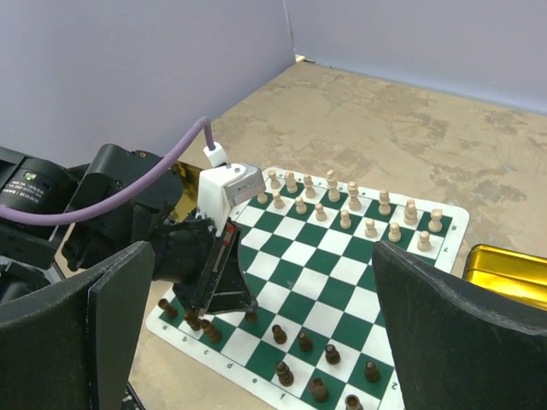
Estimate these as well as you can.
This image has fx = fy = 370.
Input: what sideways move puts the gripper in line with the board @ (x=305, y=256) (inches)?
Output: Right 2.2 in
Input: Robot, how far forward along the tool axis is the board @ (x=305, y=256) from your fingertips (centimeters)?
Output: 18.9 cm
